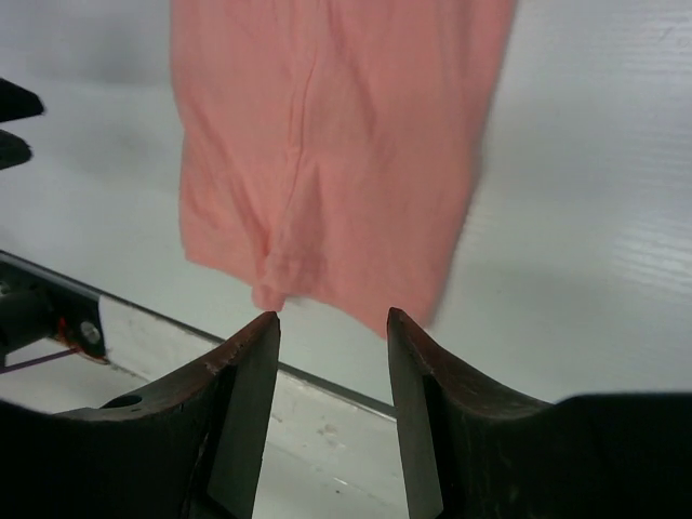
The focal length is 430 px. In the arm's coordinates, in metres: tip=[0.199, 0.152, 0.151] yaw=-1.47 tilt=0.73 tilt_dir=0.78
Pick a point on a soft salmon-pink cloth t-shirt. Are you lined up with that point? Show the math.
Soft salmon-pink cloth t-shirt: at (332, 114)
Going straight down, the gripper lands at: (441, 237)
Error right in the picture ≈ -0.067 m
Error up in the picture ≈ 0.068 m
Picture right, in the arm's axes = (cos(yaw), sin(yaw)) = (cos(-1.47), sin(-1.47)) = (0.101, -0.995)
Picture up, in the arm's axes = (-sin(yaw), cos(yaw)) = (0.995, 0.101)
Move = error right × picture right + error up × picture up = -0.067 × (0.101, -0.995) + 0.068 × (0.995, 0.101) = (0.061, 0.074) m
New position = tip + move = (0.199, 0.152) + (0.061, 0.074) = (0.260, 0.226) m
Distance to move = √(0.061² + 0.074²) = 0.096 m
Lined up (within 0.02 m)? 0.096 ≥ 0.02, so no
